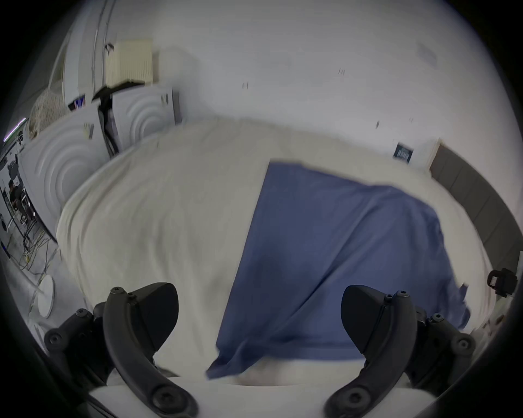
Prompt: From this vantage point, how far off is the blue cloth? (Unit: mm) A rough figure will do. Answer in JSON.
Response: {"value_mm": 275}

